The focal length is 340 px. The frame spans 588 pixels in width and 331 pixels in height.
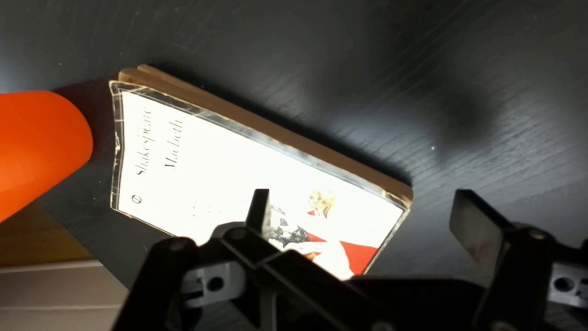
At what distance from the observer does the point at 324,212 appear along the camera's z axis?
0.645 ft

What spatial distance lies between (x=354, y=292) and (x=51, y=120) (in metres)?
0.21

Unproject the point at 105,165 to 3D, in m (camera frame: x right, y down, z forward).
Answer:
(-0.138, -0.001, 0.244)

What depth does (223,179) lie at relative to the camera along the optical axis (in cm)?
20.4

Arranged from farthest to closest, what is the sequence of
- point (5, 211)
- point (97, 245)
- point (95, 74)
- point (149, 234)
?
point (97, 245) → point (149, 234) → point (95, 74) → point (5, 211)

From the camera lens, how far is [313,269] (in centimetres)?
9.0

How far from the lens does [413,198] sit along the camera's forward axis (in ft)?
0.65

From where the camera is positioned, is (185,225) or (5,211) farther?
(185,225)

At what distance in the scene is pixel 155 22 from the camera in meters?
0.19

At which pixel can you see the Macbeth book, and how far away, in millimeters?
(220, 156), 196 millimeters

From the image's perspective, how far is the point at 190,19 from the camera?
18.6 cm

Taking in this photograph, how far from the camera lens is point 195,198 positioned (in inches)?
8.50

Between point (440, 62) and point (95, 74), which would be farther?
point (95, 74)

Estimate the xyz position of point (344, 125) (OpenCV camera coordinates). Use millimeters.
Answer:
(27, -24, 190)

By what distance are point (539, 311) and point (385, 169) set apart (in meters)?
0.13

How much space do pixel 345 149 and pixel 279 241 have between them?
0.07 metres

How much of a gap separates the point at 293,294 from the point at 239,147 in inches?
4.70

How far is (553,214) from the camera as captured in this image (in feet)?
0.60
